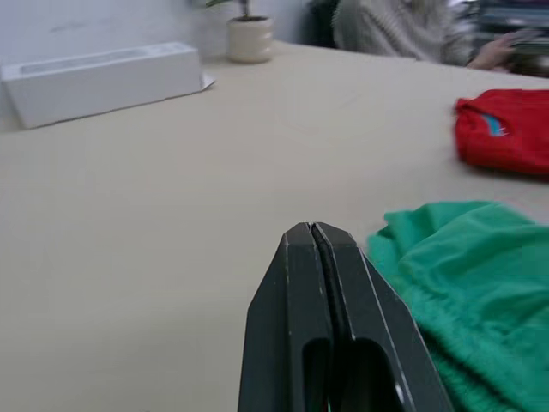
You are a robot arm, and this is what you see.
Subtracting the depth of the surface at [491, 341] from that of the surface at [437, 47] gives 79.4 cm.
Subtracting the depth of the surface at [518, 255] from that of the surface at [194, 69] gives 33.0 cm.
Subtracting the depth of the surface at [328, 246] from that of the surface at [416, 287] gives 9.7 cm.
